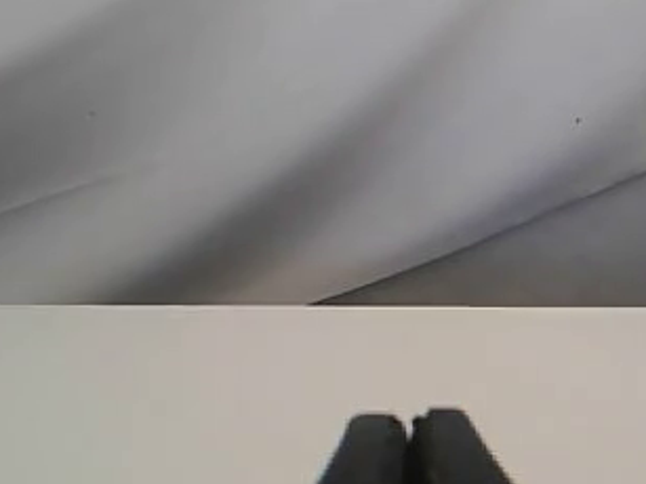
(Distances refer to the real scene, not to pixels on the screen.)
**Question:** Can you measure pixel <278, 169> to pixel <339, 335>?
**Answer:** 12.1 in

**Question:** I want to know how far pixel <249, 348> is from the camera.
**Answer:** 26.0 in

**Question:** how far pixel <62, 449> from pixel <268, 400>
**Answer:** 4.5 in

**Question:** How far from the camera would you say pixel <447, 438> is?
**Answer:** 4.2 in

**Question:** How far is pixel <249, 348> from pixel <447, 438>?
**Answer:** 21.9 in

**Question:** What's the range from the camera to pixel <192, 142>?
**Answer:** 37.0 in

**Question:** Is pixel <339, 335> in front of pixel <278, 169>, as seen from the camera? Yes or no?
**Answer:** Yes

